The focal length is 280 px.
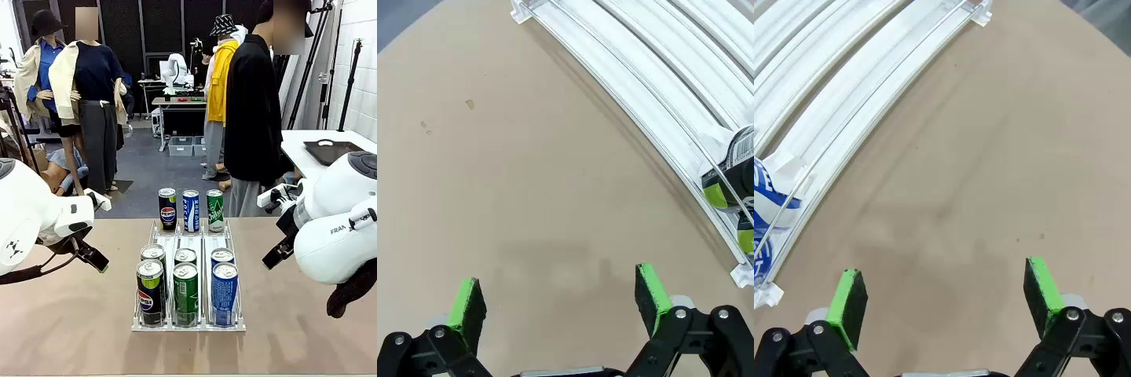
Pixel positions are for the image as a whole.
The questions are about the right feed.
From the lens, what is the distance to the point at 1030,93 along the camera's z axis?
0.283 meters

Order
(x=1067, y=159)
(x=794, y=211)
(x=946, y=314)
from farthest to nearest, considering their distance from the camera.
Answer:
(x=1067, y=159) > (x=946, y=314) > (x=794, y=211)

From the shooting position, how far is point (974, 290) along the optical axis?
0.246 m

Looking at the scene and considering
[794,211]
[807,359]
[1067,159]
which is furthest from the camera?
[1067,159]

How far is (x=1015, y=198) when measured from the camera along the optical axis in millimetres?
264

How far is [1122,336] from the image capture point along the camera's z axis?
3.22 inches

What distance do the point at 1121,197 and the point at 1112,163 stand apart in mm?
41

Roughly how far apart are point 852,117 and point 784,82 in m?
0.088

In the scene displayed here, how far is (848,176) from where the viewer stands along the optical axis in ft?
0.805

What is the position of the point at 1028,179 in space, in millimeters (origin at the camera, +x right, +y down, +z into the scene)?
(83, -9, 268)

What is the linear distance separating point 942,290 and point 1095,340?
0.546 feet

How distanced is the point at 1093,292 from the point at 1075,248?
56 mm

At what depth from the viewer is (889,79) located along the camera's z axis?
0.257m

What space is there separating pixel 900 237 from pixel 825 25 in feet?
0.778

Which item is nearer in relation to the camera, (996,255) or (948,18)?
(996,255)

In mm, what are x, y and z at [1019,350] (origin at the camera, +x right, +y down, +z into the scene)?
(74, 159, 242)

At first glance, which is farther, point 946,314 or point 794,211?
point 946,314

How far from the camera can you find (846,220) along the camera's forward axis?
24.0 centimetres

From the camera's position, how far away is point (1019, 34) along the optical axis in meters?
0.295

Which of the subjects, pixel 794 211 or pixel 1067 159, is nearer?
pixel 794 211

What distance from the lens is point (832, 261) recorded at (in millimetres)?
233

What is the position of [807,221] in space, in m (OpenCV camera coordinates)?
(-0.120, 0.028, 0.234)

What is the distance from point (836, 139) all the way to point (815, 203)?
60 millimetres
